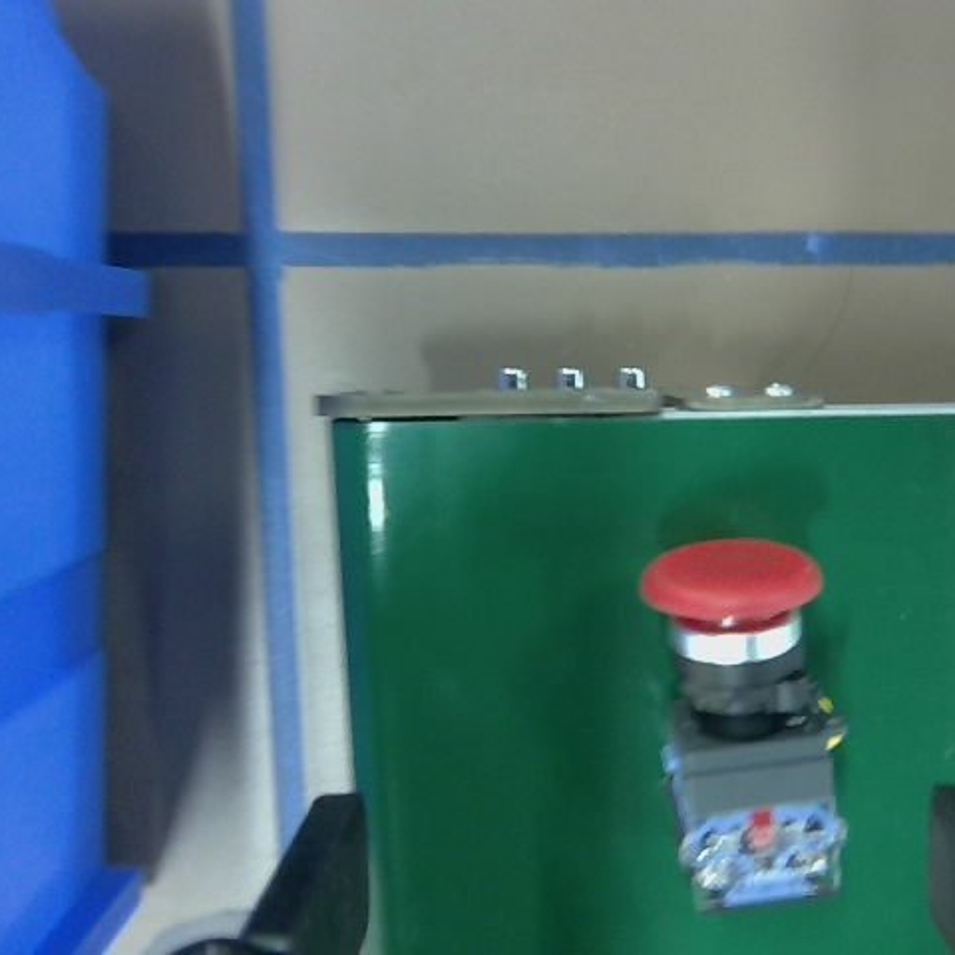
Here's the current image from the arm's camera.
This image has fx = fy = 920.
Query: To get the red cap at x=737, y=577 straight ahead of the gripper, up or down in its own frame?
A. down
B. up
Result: B
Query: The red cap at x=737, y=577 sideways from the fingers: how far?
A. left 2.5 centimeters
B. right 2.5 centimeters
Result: B
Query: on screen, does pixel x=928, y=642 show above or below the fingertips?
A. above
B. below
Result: A
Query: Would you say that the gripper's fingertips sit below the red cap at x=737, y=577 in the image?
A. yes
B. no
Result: A
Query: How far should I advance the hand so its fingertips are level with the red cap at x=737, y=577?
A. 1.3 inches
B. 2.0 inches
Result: B
